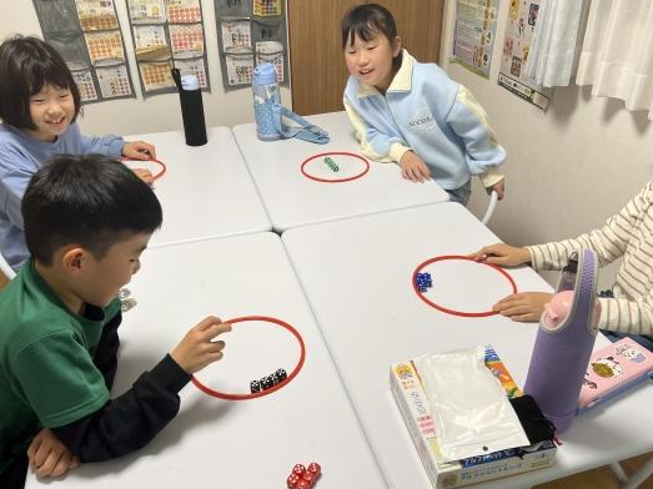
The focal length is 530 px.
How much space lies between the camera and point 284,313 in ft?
3.41

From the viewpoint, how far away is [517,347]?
0.96m

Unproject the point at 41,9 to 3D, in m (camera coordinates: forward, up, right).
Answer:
(2.06, 0.92, -1.12)

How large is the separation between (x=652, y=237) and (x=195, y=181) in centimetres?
120

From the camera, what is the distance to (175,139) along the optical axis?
192 centimetres

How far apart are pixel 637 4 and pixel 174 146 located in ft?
4.79

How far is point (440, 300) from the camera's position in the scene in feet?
3.53

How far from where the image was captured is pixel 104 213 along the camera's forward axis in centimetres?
77

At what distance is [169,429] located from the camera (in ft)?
2.66

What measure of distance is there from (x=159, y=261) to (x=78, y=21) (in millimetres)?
1437

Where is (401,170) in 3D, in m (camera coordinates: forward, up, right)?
(1.65, 0.23, 0.23)

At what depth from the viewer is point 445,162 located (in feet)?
5.72

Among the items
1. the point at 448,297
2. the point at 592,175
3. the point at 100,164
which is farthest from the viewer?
the point at 592,175

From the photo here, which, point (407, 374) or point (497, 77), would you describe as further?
point (497, 77)

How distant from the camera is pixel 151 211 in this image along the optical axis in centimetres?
83

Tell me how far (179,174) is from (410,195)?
72cm

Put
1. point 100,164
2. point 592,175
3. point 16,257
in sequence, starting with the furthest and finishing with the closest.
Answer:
1. point 592,175
2. point 16,257
3. point 100,164

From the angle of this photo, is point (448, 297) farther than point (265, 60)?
No

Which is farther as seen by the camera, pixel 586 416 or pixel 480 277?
pixel 480 277

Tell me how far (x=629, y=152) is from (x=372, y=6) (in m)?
0.89

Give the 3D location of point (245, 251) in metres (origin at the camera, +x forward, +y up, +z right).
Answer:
(1.24, -0.02, -0.19)

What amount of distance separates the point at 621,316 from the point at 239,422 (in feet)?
2.49

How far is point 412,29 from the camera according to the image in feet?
8.17
